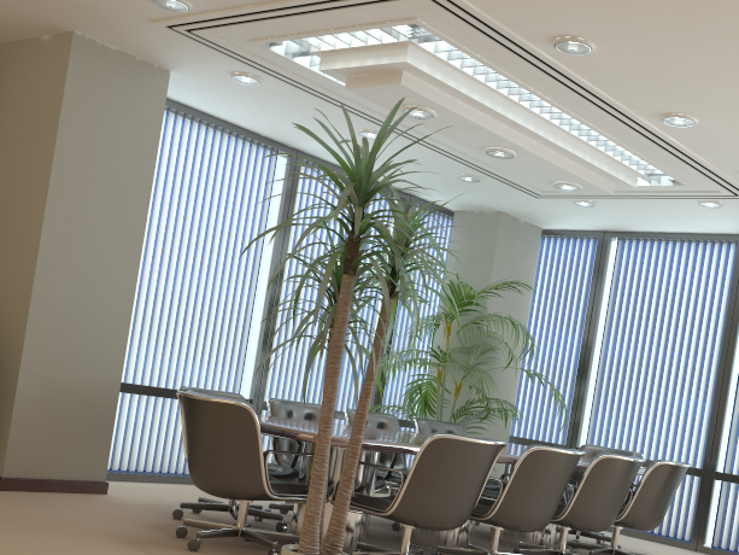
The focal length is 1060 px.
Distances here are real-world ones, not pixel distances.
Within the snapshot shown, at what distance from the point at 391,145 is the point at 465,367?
87.6 inches

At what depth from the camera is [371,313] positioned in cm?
1070

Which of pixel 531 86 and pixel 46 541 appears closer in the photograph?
pixel 46 541

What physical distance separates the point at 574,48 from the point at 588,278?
18.6 feet

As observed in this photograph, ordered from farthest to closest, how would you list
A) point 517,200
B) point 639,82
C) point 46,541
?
point 517,200 → point 639,82 → point 46,541

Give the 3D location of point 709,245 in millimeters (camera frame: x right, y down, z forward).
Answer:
(3329, -311, 10381)

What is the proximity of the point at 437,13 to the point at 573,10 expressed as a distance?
76 centimetres

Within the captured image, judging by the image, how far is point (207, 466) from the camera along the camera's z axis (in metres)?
5.80

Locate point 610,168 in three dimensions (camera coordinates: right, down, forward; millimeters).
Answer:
(1840, -825, 8177)

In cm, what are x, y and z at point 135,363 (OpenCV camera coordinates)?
(-189, 70, 866)

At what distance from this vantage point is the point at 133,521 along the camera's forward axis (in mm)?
6450

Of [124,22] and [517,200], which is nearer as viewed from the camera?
[124,22]

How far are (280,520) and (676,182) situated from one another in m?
4.20

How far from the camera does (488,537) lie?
8385 millimetres

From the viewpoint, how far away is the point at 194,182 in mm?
8986

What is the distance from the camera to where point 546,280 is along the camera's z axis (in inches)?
454

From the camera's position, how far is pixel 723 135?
278 inches

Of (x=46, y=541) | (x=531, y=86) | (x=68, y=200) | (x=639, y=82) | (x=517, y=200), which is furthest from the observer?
(x=517, y=200)

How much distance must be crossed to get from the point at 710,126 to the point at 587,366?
14.5 ft

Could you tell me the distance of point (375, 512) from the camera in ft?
18.9

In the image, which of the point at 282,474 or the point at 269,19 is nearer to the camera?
the point at 269,19

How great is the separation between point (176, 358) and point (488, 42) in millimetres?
4160

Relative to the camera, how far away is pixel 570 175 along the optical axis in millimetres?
8082
